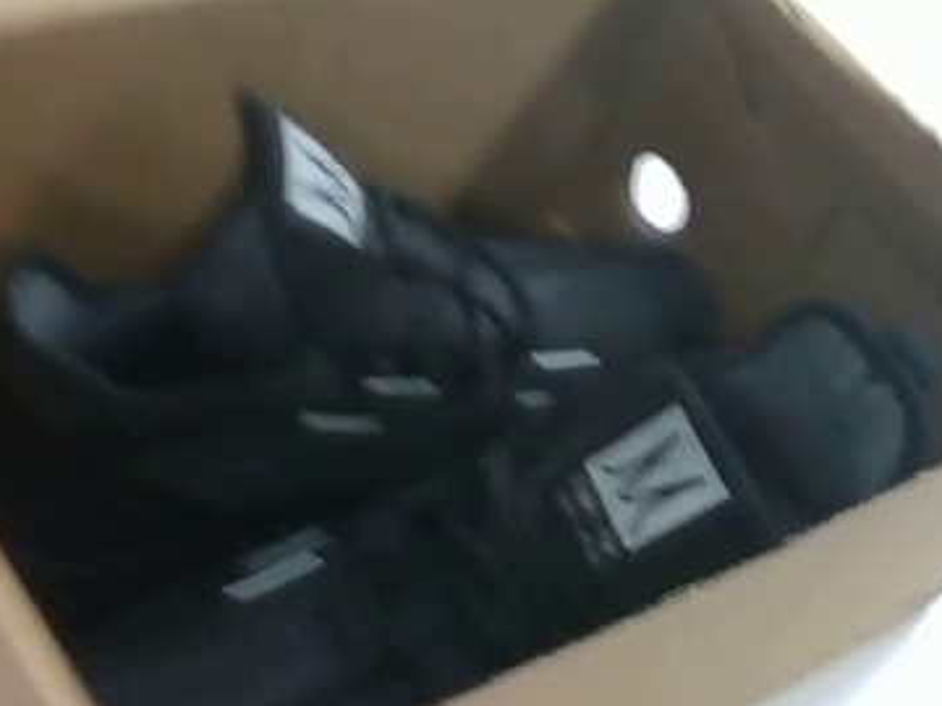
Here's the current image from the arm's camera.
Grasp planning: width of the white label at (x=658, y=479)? 29 mm
